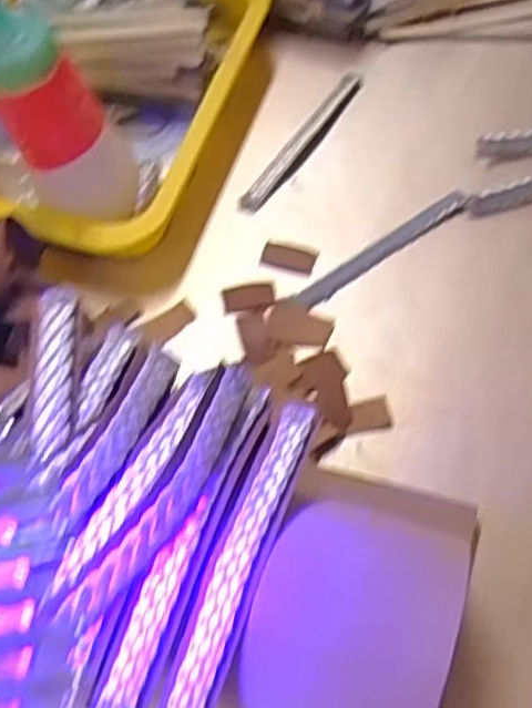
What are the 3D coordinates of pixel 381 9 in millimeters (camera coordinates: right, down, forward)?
(84, -250, 583)

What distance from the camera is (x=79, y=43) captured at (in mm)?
510

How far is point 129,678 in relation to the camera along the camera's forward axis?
0.257m

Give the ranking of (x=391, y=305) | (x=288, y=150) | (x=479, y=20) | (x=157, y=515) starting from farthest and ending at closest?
(x=479, y=20), (x=288, y=150), (x=391, y=305), (x=157, y=515)

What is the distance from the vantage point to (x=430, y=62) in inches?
22.57

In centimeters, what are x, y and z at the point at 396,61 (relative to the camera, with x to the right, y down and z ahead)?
(9.3, -20.9, 57.1)

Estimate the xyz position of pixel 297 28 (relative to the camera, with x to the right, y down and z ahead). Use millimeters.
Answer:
(23, -239, 590)

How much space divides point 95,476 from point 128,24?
35.3cm

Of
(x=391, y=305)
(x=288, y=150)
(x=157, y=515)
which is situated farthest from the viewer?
(x=288, y=150)

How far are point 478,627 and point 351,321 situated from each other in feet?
0.602

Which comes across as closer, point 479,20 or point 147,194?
point 147,194

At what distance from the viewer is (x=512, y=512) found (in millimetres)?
394

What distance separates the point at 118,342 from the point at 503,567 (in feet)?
0.723

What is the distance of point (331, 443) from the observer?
1.386 ft

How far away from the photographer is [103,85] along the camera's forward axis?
52.6 cm

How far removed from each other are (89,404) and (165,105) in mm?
302

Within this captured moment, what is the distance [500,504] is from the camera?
0.395 metres

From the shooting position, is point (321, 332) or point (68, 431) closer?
point (68, 431)

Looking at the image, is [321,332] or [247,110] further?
[247,110]

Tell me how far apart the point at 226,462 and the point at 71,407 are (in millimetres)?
62

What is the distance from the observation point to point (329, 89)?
0.581 meters

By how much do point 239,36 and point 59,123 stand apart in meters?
0.195

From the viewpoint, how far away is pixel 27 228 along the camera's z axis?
1.509 ft
